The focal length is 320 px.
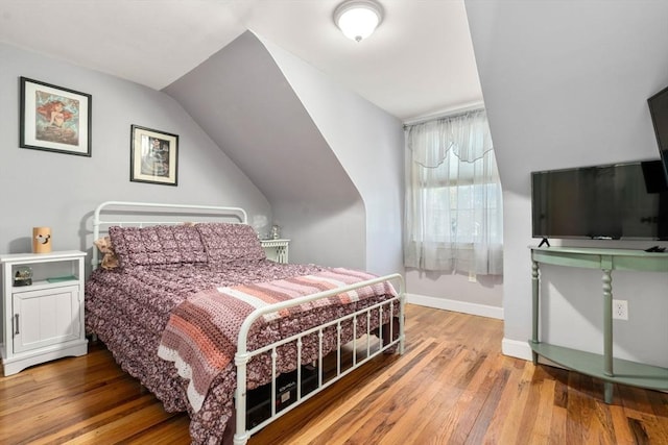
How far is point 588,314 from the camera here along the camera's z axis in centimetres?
216

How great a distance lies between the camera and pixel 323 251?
386cm

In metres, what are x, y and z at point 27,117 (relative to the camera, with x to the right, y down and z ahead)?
(-2.39, -0.82, 2.47)

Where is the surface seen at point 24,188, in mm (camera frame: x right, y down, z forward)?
(-2413, -269, 2471)

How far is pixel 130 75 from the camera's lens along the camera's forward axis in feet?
9.62

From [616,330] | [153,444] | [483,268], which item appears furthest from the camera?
[483,268]

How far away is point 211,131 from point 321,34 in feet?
6.17

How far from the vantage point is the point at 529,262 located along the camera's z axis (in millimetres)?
2385

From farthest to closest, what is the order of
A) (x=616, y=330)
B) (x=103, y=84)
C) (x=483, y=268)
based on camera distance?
(x=483, y=268) > (x=103, y=84) > (x=616, y=330)

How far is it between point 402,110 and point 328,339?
2925mm

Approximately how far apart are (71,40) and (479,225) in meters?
3.99

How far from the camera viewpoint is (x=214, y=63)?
271cm

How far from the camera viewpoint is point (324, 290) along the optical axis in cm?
188

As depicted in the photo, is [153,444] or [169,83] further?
[169,83]

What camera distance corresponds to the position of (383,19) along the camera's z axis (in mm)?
2084

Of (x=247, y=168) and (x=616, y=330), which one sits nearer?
(x=616, y=330)

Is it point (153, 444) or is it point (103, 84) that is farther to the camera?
point (103, 84)

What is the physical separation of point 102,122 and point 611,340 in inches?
163

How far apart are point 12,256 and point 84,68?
5.52 ft

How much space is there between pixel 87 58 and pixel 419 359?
11.8ft

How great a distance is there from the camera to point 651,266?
66.9 inches

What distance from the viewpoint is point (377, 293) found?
223 centimetres

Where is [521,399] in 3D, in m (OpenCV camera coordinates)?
(1.09, 1.03, 1.84)
